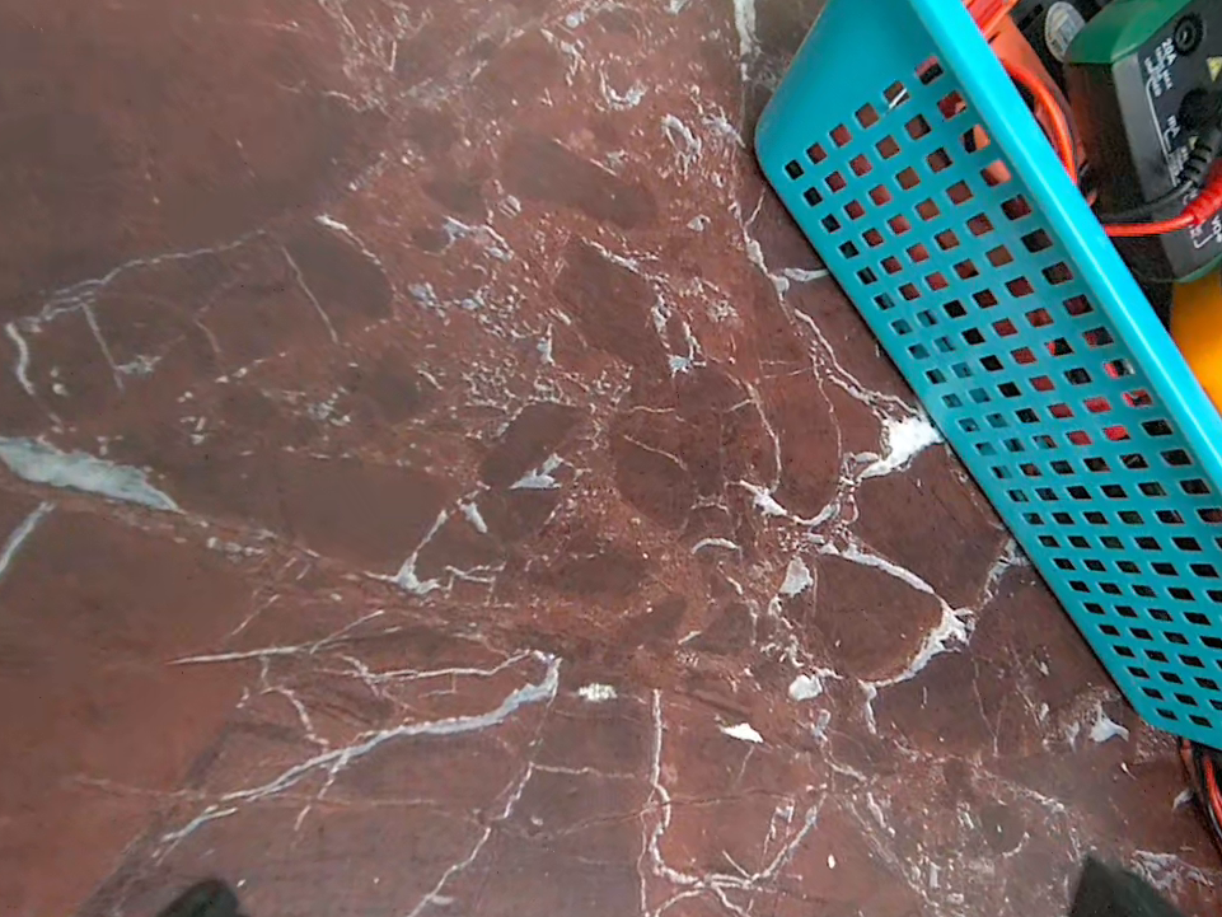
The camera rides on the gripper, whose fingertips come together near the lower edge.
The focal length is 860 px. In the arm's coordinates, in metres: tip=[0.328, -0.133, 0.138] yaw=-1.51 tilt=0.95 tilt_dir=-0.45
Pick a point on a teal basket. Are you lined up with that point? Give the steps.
Teal basket: at (965, 252)
Going straight down, the gripper lands at: (354, 819)
Gap right in the image ≈ 0.144 m
Gap up in the image ≈ 0.145 m
Image right, in the arm's axes = (cos(yaw), sin(yaw)) = (cos(-1.51), sin(-1.51)) = (0.061, -0.998)
Image up, in the arm's axes = (-sin(yaw), cos(yaw)) = (0.998, 0.061)
Move = gap right * image right + gap up * image up = 0.144 * (0.061, -0.998) + 0.145 * (0.998, 0.061) = (0.153, -0.135) m
New position = tip + move = (0.328, -0.133) + (0.153, -0.135) = (0.481, -0.268) m
Distance to move = sqrt(0.153^2 + (-0.135)^2) = 0.204 m
Lined up (within 0.02 m)? 0.204 >= 0.02, so no
